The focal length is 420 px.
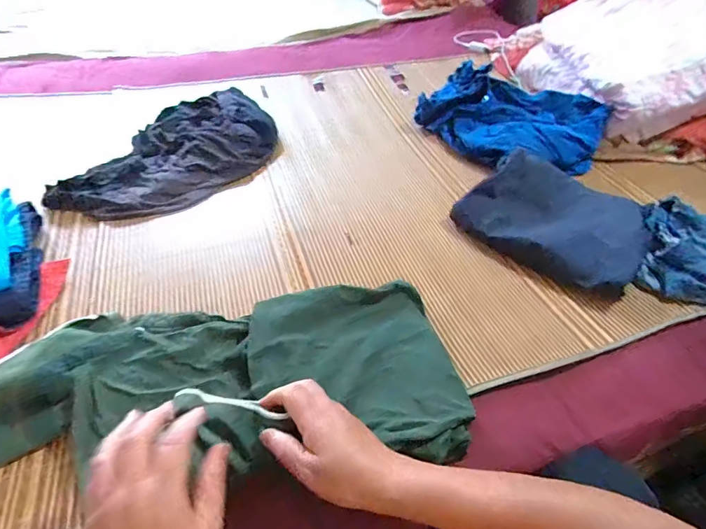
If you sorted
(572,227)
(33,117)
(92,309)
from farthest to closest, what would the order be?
(33,117), (572,227), (92,309)

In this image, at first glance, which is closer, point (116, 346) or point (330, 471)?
point (330, 471)

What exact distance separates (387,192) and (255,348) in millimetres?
429

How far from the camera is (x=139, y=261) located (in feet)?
2.144

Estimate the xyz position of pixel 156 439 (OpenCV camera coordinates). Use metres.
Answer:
(-0.154, 0.138, 0.341)

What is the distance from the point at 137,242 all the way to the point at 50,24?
124.8 cm

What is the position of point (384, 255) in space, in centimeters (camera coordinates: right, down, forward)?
(5.1, -1.4, 68.0)

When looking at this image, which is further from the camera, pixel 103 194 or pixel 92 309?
pixel 103 194

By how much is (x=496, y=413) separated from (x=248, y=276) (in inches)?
15.39

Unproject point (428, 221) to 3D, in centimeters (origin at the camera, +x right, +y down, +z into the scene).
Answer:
(13.4, -7.6, 74.2)

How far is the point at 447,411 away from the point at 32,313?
531 mm

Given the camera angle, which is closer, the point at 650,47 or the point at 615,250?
the point at 615,250

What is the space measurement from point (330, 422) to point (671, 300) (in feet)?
1.746

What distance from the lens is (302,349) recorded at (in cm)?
51.8

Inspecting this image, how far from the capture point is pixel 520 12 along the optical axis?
64.28 inches

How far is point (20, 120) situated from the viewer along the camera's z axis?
0.910 meters

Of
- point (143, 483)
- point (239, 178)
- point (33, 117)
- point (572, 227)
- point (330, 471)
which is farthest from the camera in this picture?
point (33, 117)

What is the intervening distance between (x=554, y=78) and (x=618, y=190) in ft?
1.140

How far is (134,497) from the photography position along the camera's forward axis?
1.026 ft

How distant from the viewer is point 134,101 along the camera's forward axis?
987mm

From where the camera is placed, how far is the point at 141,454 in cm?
32.9

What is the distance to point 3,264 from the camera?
21.68 inches

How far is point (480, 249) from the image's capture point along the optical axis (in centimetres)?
69.3
